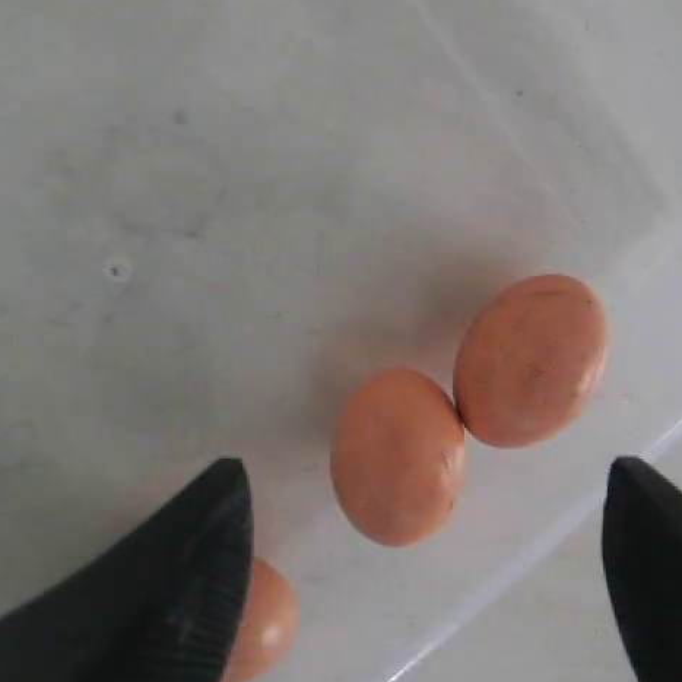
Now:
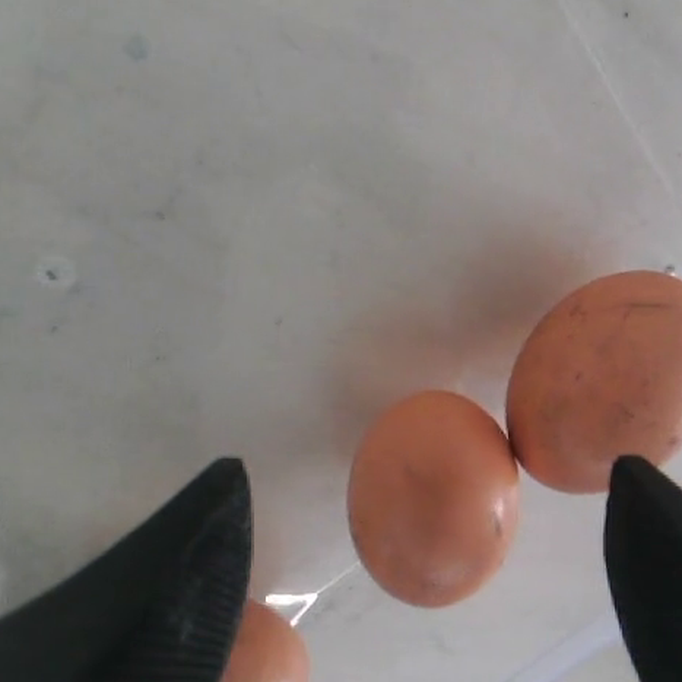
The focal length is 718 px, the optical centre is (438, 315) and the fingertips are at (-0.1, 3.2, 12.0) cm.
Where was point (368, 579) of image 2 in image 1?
[348, 525]
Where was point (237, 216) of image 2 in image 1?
[248, 236]
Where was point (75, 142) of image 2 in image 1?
[135, 180]
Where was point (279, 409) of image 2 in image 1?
[275, 388]
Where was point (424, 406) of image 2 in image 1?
[389, 381]
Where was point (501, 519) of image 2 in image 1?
[452, 471]
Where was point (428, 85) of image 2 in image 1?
[385, 141]
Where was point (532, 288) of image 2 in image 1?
[470, 291]
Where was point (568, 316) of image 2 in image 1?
[496, 307]
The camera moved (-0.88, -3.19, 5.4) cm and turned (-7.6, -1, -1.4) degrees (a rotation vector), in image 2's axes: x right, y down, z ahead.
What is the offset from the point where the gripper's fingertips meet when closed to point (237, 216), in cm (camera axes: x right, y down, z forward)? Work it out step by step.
Same point in image 1: (248, 236)
Lens distortion: small
With the camera's turn undone = (248, 236) rotated by (7.6, 1, 1.4) degrees = (260, 134)
Shift in y = 134 - 216 = -82 px
Pixels from centre = 134 - 315 = -181 px
Depth = (focal length * move down - pixels from centre * move ahead) / shift = (718 * (-3.19) - (-181) * 5.4) / (-82) = (-2290.42 - (-977.4)) / (-82) = -1313.02 / (-82) = 16.0 cm
Right of the camera = (x - centre x) * depth / focal length = (237 - 438) * 16.0 / 718 = -4.5 cm
Down from the camera = (y - centre y) * depth / focal length = (216 - 315) * 16.0 / 718 = -2.2 cm
Offset = (right, down, depth) - fingertips = (-4.5, -2.2, 16.0) - (-0.1, 3.2, 12.0) = (-4.4, -5.4, 4.0) cm
Would closing now pinch that exact spot? no
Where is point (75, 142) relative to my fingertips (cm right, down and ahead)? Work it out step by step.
Same point in image 1: (135, 180)
Lens distortion: small
With the camera's turn undone = (135, 180) rotated by (7.6, 1, 1.4) degrees = (144, 72)
Shift in y = 72 - 142 = -70 px
Pixels from centre = 72 - 315 = -243 px
Depth = (focal length * move down - pixels from centre * move ahead) / shift = (718 * (-3.19) - (-243) * 5.4) / (-70) = (-2290.42 - (-1312.2)) / (-70) = -978.22 / (-70) = 14.0 cm
Right of the camera = (x - centre x) * depth / focal length = (75 - 438) * 14.0 / 718 = -7.1 cm
Down from the camera = (y - centre y) * depth / focal length = (142 - 315) * 14.0 / 718 = -3.4 cm
Offset = (right, down, depth) - fingertips = (-7.1, -3.4, 14.0) - (-0.1, 3.2, 12.0) = (-7.0, -6.6, 2.0) cm
Would closing now pinch that exact spot? no
